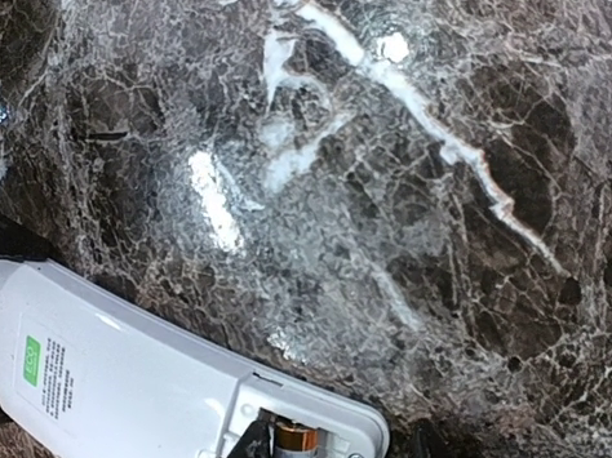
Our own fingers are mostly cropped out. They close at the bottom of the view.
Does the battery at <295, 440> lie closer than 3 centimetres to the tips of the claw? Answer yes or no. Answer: yes
